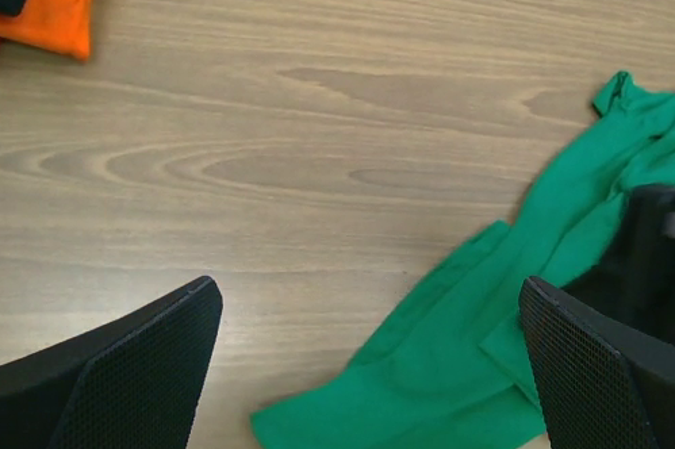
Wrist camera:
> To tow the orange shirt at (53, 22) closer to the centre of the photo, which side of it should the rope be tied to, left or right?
right
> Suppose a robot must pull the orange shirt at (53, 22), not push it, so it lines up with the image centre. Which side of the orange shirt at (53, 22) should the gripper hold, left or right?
right
